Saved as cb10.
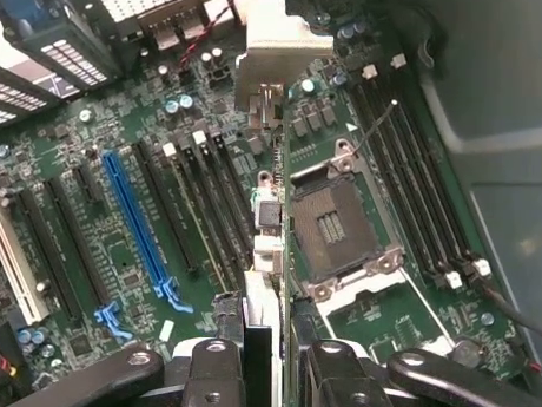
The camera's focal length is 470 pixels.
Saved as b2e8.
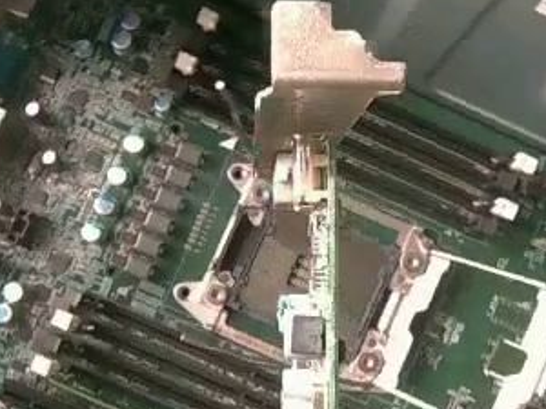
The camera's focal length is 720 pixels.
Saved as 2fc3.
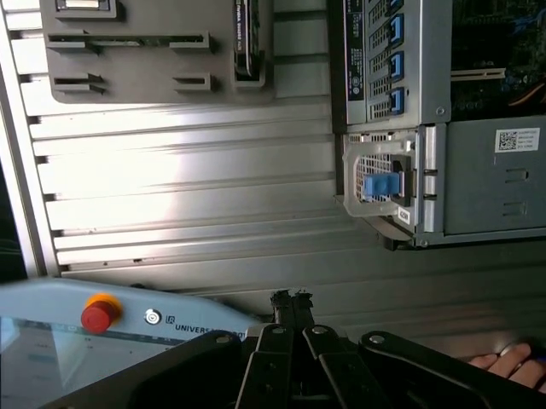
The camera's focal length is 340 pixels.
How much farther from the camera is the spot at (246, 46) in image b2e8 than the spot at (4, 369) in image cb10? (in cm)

6.8

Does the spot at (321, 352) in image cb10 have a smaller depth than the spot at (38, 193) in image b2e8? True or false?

true

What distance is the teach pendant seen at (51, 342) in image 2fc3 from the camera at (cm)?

34.7

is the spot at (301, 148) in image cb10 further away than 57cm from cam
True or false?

false

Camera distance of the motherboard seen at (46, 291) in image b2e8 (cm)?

30.0

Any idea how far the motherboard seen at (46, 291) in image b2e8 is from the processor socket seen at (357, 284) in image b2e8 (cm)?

13.2

